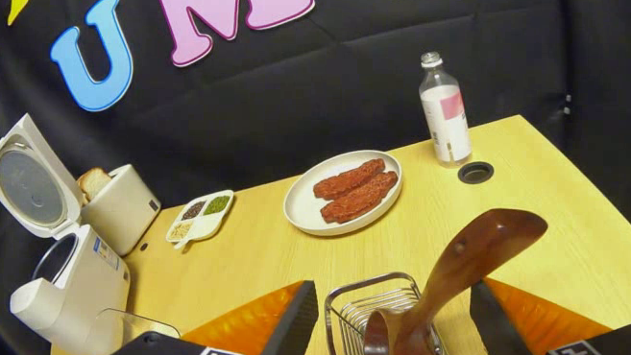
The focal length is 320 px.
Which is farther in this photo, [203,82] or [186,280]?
[203,82]

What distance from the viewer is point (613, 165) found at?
49.1 cm

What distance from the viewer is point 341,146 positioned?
2.328ft

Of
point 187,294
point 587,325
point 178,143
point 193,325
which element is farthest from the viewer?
point 178,143

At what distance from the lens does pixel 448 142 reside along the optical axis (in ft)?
1.330

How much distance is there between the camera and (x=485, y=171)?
15.30 inches

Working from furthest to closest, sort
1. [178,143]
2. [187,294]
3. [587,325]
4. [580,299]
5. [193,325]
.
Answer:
[178,143] → [187,294] → [193,325] → [580,299] → [587,325]

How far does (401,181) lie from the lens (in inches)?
16.81

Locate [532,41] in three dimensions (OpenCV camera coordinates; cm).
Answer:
(47.4, -34.7, 49.8)

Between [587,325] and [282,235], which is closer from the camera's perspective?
[587,325]

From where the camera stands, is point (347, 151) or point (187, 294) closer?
point (187, 294)

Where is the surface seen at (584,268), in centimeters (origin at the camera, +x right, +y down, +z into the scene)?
(24.8, 11.2, 20.0)

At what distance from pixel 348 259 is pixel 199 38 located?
58.8 centimetres

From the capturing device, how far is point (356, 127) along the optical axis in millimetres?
676

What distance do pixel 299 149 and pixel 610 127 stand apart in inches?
30.19

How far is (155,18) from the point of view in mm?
559

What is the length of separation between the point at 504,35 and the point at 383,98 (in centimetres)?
32.2

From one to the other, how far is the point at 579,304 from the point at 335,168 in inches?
17.58

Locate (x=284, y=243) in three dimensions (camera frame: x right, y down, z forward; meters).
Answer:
(-0.049, 0.112, 0.456)

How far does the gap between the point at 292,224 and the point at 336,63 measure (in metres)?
0.373

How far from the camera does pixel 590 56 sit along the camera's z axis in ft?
1.415

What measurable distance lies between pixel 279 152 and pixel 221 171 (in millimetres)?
182

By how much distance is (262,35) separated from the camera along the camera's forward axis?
1.876 feet
